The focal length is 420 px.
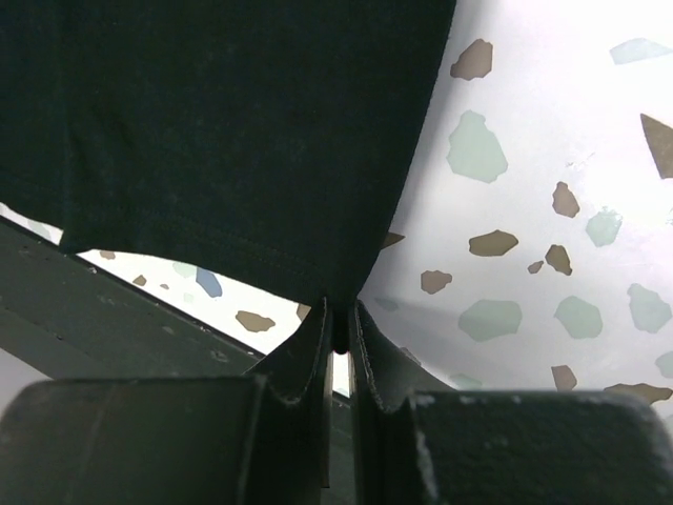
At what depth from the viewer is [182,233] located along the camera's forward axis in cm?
16.1

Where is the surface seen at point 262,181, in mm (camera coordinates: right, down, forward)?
(-28, -26, 139)

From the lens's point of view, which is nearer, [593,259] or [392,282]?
[593,259]

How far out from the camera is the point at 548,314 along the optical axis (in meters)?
0.13

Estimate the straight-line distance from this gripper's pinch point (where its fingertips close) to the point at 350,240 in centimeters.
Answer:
2.7

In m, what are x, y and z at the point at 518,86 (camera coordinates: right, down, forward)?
(0.044, -0.043, 0.103)

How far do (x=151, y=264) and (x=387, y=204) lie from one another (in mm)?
118

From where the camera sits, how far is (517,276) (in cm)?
12.6

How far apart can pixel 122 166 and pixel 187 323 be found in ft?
0.25

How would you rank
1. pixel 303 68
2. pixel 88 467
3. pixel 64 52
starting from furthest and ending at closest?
pixel 64 52 > pixel 303 68 > pixel 88 467

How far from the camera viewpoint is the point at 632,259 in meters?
0.11

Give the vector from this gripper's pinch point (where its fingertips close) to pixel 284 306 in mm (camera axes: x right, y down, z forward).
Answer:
(-23, 1, 19)

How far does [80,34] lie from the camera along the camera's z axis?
0.450ft

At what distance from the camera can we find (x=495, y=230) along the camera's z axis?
12.2 cm

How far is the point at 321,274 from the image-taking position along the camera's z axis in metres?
0.15

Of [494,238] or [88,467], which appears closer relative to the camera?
[88,467]

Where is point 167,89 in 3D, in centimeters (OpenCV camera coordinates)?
(-5.9, -5.6, 13.6)

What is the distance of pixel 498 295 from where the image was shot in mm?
131

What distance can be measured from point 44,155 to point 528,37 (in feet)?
0.61

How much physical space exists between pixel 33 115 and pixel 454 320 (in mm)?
182

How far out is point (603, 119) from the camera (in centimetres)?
9.9

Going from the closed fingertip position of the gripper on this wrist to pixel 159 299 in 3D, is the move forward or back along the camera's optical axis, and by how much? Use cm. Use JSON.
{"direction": "forward", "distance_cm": 4.7}

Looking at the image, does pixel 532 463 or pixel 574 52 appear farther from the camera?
pixel 574 52

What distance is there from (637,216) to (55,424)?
0.13 m

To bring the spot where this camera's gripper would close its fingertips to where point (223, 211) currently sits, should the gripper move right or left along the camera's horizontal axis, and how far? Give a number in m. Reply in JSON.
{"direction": "left", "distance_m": 0.043}

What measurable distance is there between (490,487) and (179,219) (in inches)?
5.95

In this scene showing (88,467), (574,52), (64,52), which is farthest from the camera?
(64,52)
